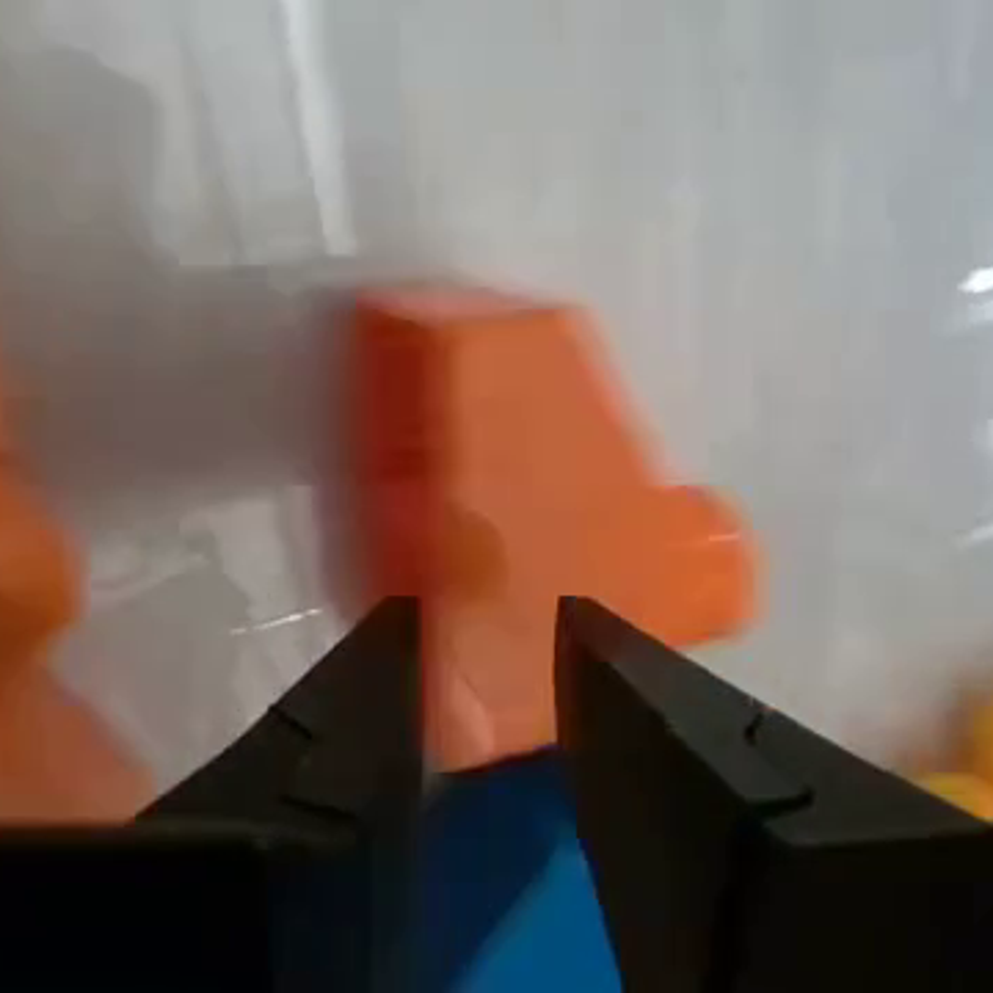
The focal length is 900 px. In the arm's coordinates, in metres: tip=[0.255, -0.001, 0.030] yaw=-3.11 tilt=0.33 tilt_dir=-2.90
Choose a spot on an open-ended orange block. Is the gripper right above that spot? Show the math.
Open-ended orange block: pixel (519, 511)
Going straight down, the gripper lands at: (449, 609)
Error right in the picture: about 0.011 m
Error up in the picture: about 0.012 m
Picture right, in the arm's axes = (cos(yaw), sin(yaw)) = (cos(-3.11), sin(-3.11)) = (-1.000, -0.032)
Picture up, in the arm's axes = (-sin(yaw), cos(yaw)) = (0.032, -1.000)
Move = error right * picture right + error up * picture up = 0.011 * (-1.000, -0.032) + 0.012 * (0.032, -1.000) = (-0.011, -0.012) m
New position = tip + move = (0.255, -0.001) + (-0.011, -0.012) = (0.244, -0.013) m
Length of the move = sqrt((-0.011)^2 + (-0.012)^2) = 0.016 m
Lined up (within 0.02 m)? 0.016 < 0.02, so yes
